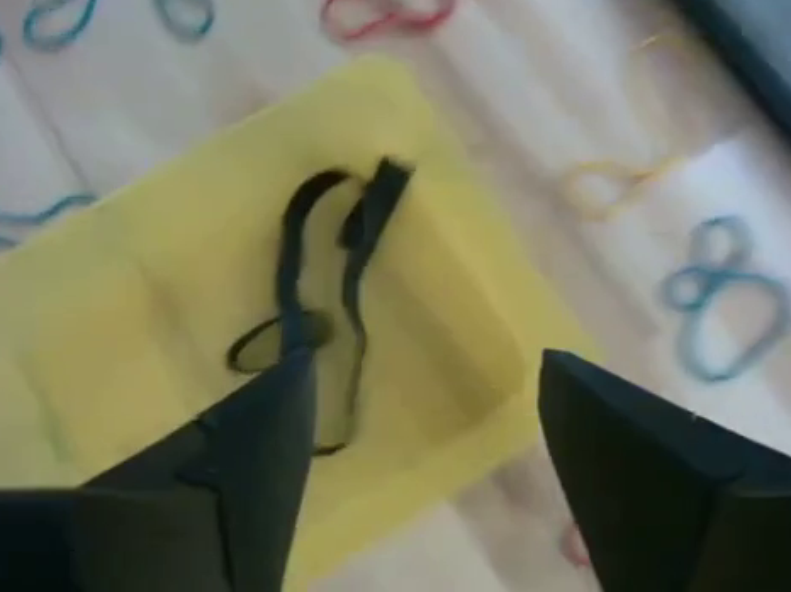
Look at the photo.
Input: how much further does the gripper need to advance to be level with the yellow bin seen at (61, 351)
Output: about 0.166 m
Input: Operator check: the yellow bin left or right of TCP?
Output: left
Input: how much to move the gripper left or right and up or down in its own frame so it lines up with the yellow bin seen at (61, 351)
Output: left by 0.184 m, down by 0.080 m
